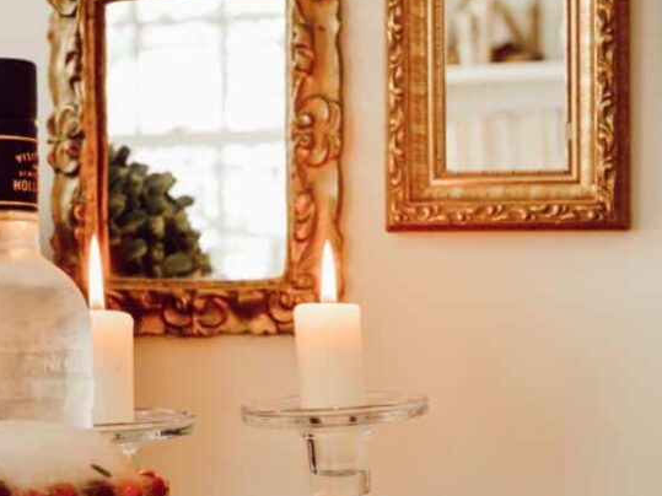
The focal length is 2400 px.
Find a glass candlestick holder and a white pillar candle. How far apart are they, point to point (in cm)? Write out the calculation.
Glass candlestick holder: pixel (129, 446), depth ≈ 111.0 cm
White pillar candle: pixel (109, 351), depth ≈ 111.7 cm
Offset in the image plane ≈ 4.4 cm
Depth offset = 111.7 − 111.0 = 0.7 cm
Total distance = √(offset in the image plane² + depth offset²) = √(4.4² + 0.7²) = 4.5 cm
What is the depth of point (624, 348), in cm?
120.9
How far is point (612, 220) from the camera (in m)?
1.194
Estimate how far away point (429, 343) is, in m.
1.237
